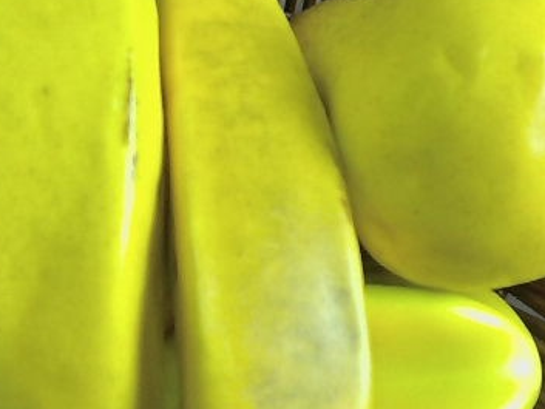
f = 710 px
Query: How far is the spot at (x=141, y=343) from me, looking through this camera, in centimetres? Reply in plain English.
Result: The camera sees the spot at (x=141, y=343) at a depth of 14.3 centimetres.
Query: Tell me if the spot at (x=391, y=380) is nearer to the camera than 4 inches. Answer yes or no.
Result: No
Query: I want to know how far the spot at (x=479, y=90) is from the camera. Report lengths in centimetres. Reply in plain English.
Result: The spot at (x=479, y=90) lies at roughly 14.2 centimetres from the camera.
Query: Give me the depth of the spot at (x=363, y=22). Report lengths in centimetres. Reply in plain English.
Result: In this image, the depth of the spot at (x=363, y=22) is roughly 16.7 centimetres.
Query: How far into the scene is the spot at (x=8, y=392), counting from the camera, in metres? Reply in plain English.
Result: Looking through the camera, the spot at (x=8, y=392) is about 0.141 metres away.
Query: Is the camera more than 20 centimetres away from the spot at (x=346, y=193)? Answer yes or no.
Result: No
